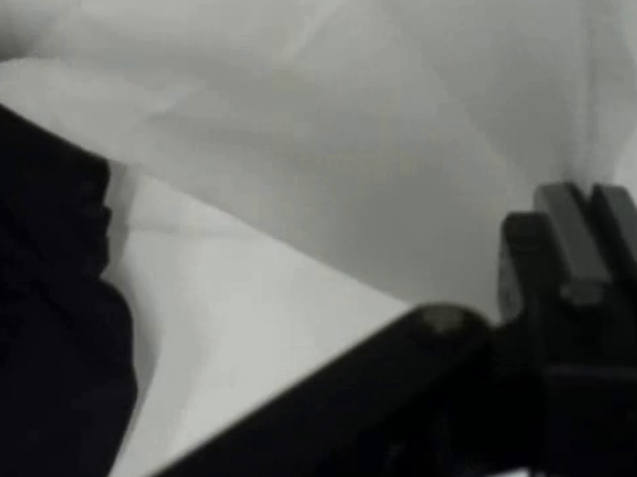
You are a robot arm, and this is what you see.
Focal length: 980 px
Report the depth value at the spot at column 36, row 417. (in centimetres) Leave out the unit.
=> 40.9
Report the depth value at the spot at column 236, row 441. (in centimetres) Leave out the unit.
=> 10.2
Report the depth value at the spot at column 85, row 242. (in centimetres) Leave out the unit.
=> 40.3
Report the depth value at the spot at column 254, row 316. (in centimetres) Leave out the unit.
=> 46.6
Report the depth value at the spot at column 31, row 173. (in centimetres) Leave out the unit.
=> 38.5
